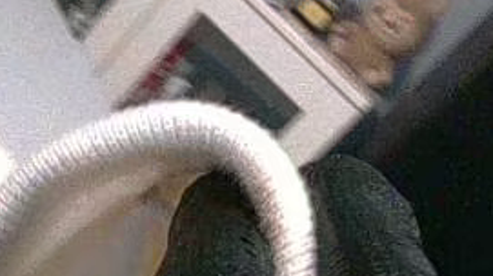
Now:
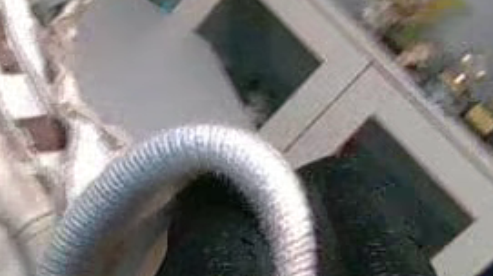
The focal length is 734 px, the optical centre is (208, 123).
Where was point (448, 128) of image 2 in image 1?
[279, 22]
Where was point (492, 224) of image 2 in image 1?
[323, 116]
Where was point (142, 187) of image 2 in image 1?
moved
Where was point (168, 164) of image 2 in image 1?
moved
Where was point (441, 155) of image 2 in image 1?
[269, 49]
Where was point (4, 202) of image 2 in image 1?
out of view
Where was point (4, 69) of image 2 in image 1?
out of view
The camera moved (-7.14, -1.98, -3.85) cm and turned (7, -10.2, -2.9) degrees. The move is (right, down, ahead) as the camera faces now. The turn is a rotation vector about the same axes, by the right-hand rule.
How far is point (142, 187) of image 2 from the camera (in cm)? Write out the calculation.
Same point in image 1: it moved, so can't triangulate
Depth by eye ≈ 8.0 cm
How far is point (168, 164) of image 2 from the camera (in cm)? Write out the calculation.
Same point in image 1: it moved, so can't triangulate
Depth by eye ≈ 8.0 cm
